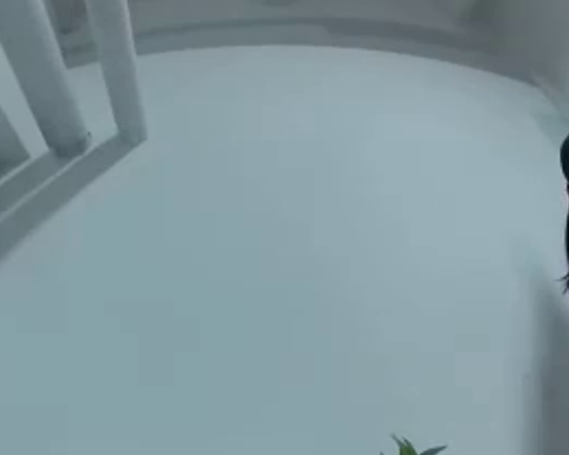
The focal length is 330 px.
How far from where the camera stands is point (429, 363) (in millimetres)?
833

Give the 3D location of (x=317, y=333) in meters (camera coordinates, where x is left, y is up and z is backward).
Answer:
(-0.087, -0.249, -0.793)

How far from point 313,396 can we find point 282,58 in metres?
1.21

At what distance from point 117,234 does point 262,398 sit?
1.819 feet

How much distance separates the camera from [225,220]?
88.4cm

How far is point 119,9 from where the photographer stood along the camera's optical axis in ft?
2.12

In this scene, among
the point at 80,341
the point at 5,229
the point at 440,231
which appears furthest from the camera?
the point at 440,231

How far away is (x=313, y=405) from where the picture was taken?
702 mm

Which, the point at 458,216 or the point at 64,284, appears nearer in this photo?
the point at 64,284

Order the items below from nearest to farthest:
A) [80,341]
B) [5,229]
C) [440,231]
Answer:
[80,341] → [5,229] → [440,231]

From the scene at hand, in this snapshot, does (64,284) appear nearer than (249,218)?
Yes

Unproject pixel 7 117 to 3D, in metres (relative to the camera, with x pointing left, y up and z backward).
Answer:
(0.732, 0.361, -0.724)

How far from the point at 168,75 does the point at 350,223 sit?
0.81 meters

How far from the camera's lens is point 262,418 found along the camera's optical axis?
0.66m

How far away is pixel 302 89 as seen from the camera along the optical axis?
4.072 ft

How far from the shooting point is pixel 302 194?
98.9 centimetres

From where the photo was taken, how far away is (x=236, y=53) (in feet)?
4.22

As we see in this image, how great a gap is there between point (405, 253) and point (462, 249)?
0.22m

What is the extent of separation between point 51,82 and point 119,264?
0.50 meters

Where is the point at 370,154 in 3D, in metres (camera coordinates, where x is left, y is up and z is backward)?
(-0.280, 0.237, -1.142)

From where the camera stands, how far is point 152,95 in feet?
3.54

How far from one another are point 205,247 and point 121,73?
0.50m

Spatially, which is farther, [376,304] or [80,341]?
[376,304]
